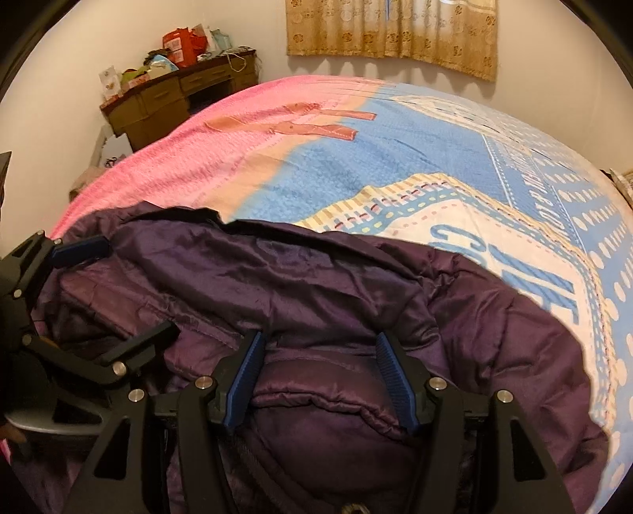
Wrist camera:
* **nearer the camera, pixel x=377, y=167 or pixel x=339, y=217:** pixel x=339, y=217
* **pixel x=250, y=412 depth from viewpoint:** 4 inches
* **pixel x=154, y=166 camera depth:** 11 inches
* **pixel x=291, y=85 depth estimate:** 23 inches
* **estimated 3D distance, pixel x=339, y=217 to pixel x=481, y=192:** 6 inches
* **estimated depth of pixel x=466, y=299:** 4 inches
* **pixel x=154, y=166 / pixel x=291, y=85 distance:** 21 inches
